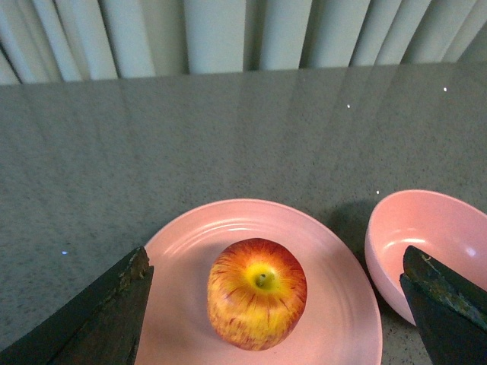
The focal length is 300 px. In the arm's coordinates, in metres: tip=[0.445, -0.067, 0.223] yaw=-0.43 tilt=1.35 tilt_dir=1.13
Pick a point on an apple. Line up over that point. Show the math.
Apple: pixel (257, 287)
Going straight down, the gripper lands: below the picture
Gap right in the picture ~ 0.009 m
Gap up in the picture ~ 0.040 m
Picture right, in the arm's axes = (cos(yaw), sin(yaw)) = (cos(-0.43), sin(-0.43)) = (0.909, -0.417)
Picture up, in the arm's axes = (-sin(yaw), cos(yaw)) = (0.417, 0.909)
Move = gap right * picture right + gap up * picture up = 0.009 * (0.909, -0.417) + 0.040 * (0.417, 0.909) = (0.025, 0.033) m
New position = tip + move = (0.445, -0.067) + (0.025, 0.033) = (0.470, -0.034) m
Length of the move = sqrt(0.025**2 + 0.033**2) = 0.041 m
Lined up before the move (within 0.02 m)? 0.041 >= 0.02, so no
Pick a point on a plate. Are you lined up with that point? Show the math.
Plate: pixel (338, 330)
Going straight down, the gripper lands: below the picture
Gap right in the picture ~ 0.082 m
Gap up in the picture ~ 0.039 m
Picture right, in the arm's axes = (cos(yaw), sin(yaw)) = (cos(-0.43), sin(-0.43)) = (0.909, -0.417)
Picture up, in the arm's axes = (-sin(yaw), cos(yaw)) = (0.417, 0.909)
Move = gap right * picture right + gap up * picture up = 0.082 * (0.909, -0.417) + 0.039 * (0.417, 0.909) = (0.091, 0.001) m
New position = tip + move = (0.445, -0.067) + (0.091, 0.001) = (0.536, -0.066) m
Length of the move = sqrt(0.091**2 + 0.001**2) = 0.091 m
Lined up (within 0.02 m)? 0.091 >= 0.02, so no
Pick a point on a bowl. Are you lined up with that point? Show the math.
Bowl: pixel (434, 222)
Going straight down, the gripper lands: below the picture
Gap right in the picture ~ 0.193 m
Gap up in the picture ~ 0.136 m
Picture right, in the arm's axes = (cos(yaw), sin(yaw)) = (cos(-0.43), sin(-0.43)) = (0.909, -0.417)
Picture up, in the arm's axes = (-sin(yaw), cos(yaw)) = (0.417, 0.909)
Move = gap right * picture right + gap up * picture up = 0.193 * (0.909, -0.417) + 0.136 * (0.417, 0.909) = (0.232, 0.043) m
New position = tip + move = (0.445, -0.067) + (0.232, 0.043) = (0.677, -0.024) m
Length of the move = sqrt(0.232**2 + 0.043**2) = 0.236 m
Lined up (within 0.02 m)? 0.236 >= 0.02, so no
